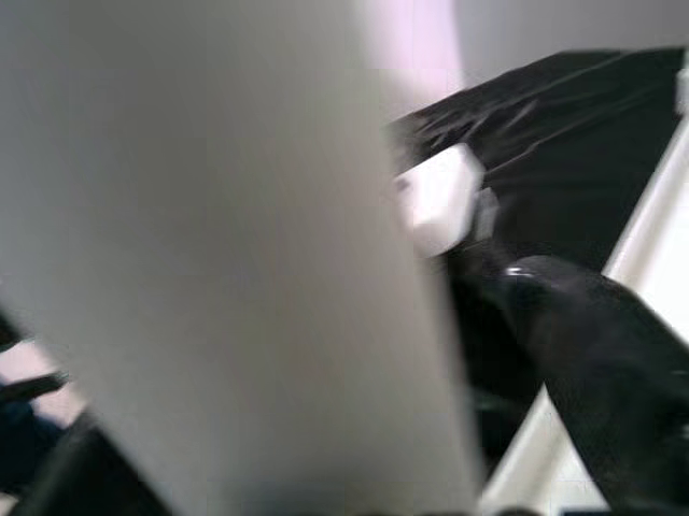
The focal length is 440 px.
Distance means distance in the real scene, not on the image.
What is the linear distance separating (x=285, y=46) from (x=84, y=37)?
0.019 meters

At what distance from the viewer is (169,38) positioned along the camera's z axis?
4.3cm

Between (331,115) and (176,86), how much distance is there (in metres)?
0.016

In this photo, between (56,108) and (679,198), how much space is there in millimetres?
341

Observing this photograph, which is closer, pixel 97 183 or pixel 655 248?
pixel 97 183

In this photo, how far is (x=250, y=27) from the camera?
4.4 centimetres

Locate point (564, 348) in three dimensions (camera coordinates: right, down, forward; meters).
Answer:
(0.038, 0.016, 0.074)

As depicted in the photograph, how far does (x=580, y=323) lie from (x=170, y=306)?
0.206ft

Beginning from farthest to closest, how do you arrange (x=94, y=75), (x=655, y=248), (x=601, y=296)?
(x=655, y=248) > (x=601, y=296) > (x=94, y=75)

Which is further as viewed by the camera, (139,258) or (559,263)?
(559,263)

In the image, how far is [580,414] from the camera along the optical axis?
0.231ft

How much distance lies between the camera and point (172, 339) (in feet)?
0.178

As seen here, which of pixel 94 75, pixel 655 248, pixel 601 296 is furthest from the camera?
pixel 655 248

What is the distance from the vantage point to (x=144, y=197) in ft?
0.155

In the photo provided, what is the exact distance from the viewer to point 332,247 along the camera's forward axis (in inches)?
2.12

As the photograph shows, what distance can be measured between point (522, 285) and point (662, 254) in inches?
7.81

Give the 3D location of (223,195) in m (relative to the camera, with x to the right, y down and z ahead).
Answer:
(-0.014, -0.007, 0.049)

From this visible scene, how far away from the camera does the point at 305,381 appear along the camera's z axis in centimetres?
6.1

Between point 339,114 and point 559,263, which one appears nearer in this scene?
point 339,114

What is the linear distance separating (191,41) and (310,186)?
0.019 m

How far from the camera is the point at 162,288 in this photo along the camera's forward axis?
0.052m

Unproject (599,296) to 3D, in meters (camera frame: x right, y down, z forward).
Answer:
(0.042, 0.007, 0.072)

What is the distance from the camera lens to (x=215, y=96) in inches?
1.79
